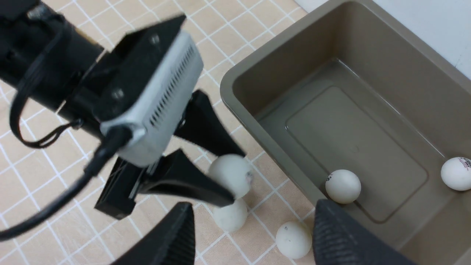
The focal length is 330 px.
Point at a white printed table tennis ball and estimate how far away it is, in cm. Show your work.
Position in the image: (342, 183)
Endpoints: (325, 186), (361, 186)
Size in pixels = 361 - 325 = 36 px
Physical size ≈ 4.0 cm
Depth = focal length · physical size / size in pixels = 330 · 4.0 / 36 = 36.7 cm
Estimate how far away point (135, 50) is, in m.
0.181
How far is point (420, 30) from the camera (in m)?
0.390
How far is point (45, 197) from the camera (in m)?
0.414
